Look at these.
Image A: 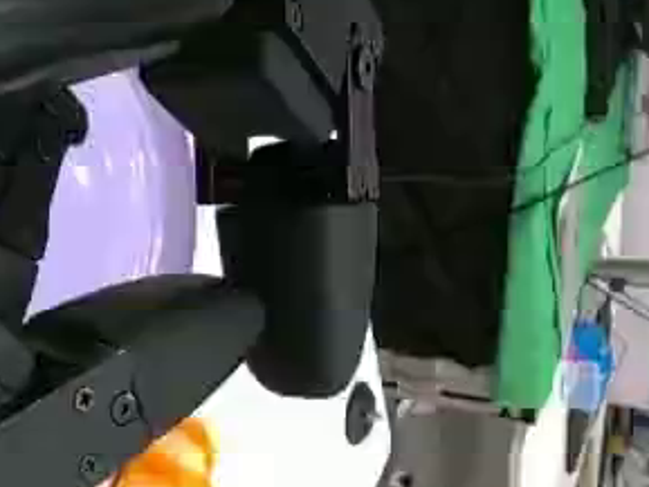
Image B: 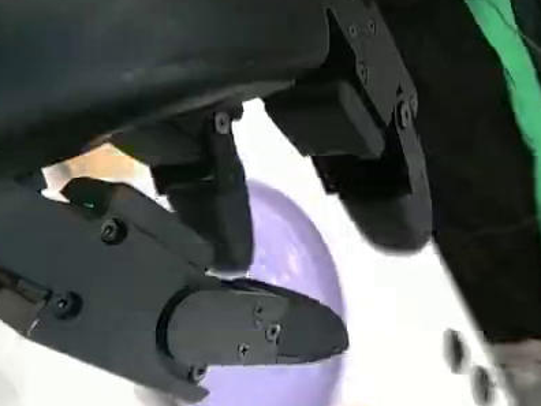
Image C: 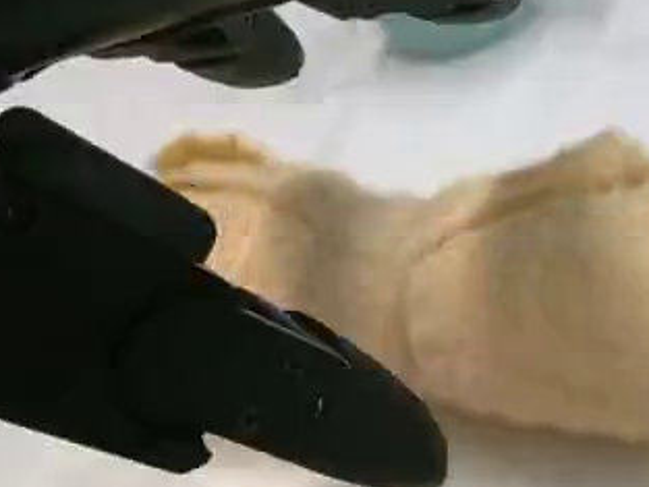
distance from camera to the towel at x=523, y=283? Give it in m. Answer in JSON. {"answer_m": 0.183}
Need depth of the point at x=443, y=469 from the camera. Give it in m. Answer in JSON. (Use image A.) {"answer_m": 2.118}
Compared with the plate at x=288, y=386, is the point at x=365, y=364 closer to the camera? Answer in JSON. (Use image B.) {"answer": false}
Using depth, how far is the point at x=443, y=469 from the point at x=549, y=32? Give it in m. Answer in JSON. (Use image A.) {"answer_m": 1.391}
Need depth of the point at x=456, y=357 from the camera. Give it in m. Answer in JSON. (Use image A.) {"answer_m": 1.130}
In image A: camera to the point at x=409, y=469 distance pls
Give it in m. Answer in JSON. {"answer_m": 2.169}
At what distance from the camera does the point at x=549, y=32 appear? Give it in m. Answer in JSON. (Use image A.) {"answer_m": 0.954}
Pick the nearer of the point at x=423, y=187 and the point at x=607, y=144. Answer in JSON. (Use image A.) {"answer": "point at x=423, y=187"}
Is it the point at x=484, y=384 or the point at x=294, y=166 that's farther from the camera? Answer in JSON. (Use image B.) {"answer": "point at x=484, y=384"}
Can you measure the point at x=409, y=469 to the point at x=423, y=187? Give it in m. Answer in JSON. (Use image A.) {"answer_m": 1.285}
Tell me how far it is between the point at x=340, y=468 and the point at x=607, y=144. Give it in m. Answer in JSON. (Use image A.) {"answer_m": 0.859}
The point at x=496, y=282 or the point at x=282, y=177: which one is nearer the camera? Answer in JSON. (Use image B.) {"answer": "point at x=282, y=177"}
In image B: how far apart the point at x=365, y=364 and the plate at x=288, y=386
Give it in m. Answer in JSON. {"answer_m": 0.128}
